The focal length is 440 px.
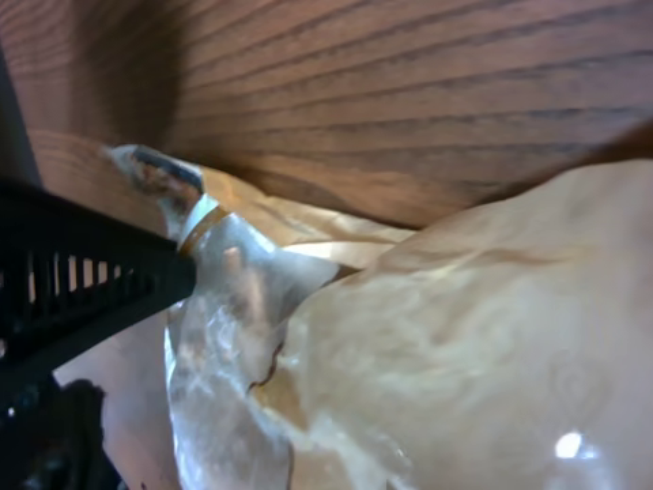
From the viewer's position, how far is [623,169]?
71mm

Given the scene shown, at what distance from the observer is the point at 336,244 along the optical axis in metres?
0.12

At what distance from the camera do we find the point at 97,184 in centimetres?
26.7

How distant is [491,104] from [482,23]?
15mm

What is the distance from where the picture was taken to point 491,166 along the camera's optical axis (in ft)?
0.29

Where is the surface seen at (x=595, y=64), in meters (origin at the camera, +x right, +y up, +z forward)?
(0.044, 0.030, 0.072)

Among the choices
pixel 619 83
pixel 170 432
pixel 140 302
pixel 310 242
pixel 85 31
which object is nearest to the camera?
pixel 619 83

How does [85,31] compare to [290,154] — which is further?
[85,31]

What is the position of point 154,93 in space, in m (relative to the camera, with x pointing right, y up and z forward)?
(-0.072, 0.063, 0.183)

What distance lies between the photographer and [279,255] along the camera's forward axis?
0.14 meters

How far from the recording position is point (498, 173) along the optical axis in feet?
0.29

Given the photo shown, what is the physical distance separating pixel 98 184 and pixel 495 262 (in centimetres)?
25.0

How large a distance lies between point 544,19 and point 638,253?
0.04m

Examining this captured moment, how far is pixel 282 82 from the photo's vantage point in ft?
0.42

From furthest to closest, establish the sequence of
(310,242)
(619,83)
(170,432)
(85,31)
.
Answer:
(170,432)
(85,31)
(310,242)
(619,83)

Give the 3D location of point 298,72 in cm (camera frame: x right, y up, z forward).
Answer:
(-0.8, 4.7, 12.1)

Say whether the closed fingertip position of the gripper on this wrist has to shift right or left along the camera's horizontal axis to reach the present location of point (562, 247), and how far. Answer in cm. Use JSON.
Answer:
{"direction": "right", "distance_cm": 4.3}

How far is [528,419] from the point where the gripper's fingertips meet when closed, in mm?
40

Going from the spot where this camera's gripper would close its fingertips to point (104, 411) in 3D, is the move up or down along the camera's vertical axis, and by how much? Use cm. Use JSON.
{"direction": "down", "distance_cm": 13.8}

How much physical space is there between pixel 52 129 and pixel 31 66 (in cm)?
4.3

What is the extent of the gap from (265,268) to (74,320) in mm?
65

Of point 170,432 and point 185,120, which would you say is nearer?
point 185,120

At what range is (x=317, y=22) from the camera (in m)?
0.11

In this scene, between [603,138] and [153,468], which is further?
[153,468]

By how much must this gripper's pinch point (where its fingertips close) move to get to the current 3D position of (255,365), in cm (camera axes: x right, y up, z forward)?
(-2.5, -0.8, 6.2)

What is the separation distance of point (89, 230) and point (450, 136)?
11.1 centimetres

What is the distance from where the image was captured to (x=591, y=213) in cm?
7.7
